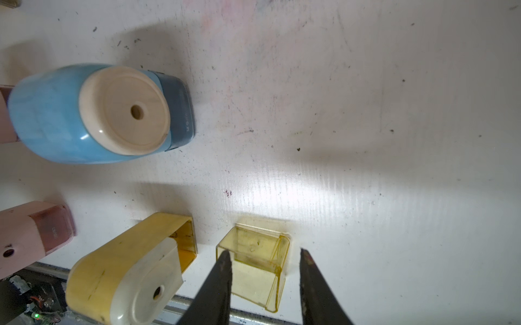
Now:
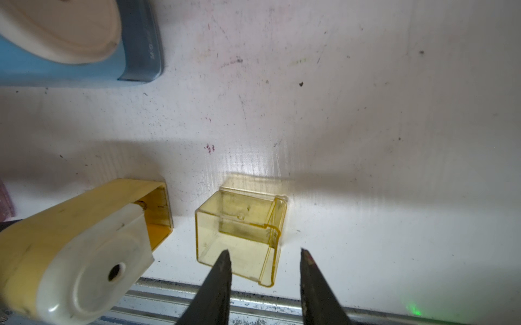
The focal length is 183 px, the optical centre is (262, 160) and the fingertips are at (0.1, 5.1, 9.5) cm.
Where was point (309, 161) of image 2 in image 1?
[307, 207]
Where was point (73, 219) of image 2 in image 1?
[128, 250]
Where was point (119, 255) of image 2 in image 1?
[160, 279]
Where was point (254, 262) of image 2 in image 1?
[262, 289]
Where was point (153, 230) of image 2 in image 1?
[182, 255]
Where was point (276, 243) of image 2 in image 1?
[280, 272]
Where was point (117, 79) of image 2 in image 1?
[165, 150]
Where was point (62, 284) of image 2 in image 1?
[126, 301]
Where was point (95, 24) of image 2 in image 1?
[155, 126]
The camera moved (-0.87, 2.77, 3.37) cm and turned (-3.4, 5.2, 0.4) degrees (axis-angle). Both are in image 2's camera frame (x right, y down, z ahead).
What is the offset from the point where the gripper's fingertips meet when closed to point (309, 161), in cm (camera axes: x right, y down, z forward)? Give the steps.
Match in image 1: (307, 207)
Lens distortion: small, but non-square pixels can throw off triangulation
Depth ≈ 12.9 cm
Right of the camera = (x − centre x) × depth / focal length = (309 − 262) × 12.9 / 183 = 3.3 cm
Down from the camera = (y − centre y) × depth / focal length = (161 − 160) × 12.9 / 183 = 0.1 cm
Offset = (right, down, depth) − fingertips = (3.3, 0.1, 12.9) − (0.1, 5.1, 9.5) = (3.2, -5.0, 3.4) cm
Would closing now pinch that exact spot? no
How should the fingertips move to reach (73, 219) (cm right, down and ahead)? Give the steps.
Match in image 1: (128, 250)
Lens distortion: small
With the camera's turn undone = (128, 250) rotated by (3.4, -5.2, -0.4) degrees = (106, 244)
Parallax in x = 106 − 73 = 33 px
Pixels from centre = 106 − 262 = -156 px
Depth = (focal length × move right − pixels from centre × move ahead) / parallax = (183 × (-0.87) − (-156) × 3.37) / 33 = (-159.21 − (-525.72)) / 33 = 366.51 / 33 = 11.1 cm
Right of the camera ≈ -11.6 cm
Down from the camera ≈ 3.4 cm
Offset = (right, down, depth) − fingertips = (-11.6, 3.4, 11.1) − (0.1, 5.1, 9.5) = (-11.7, -1.7, 1.6) cm
Would closing now pinch that exact spot? no
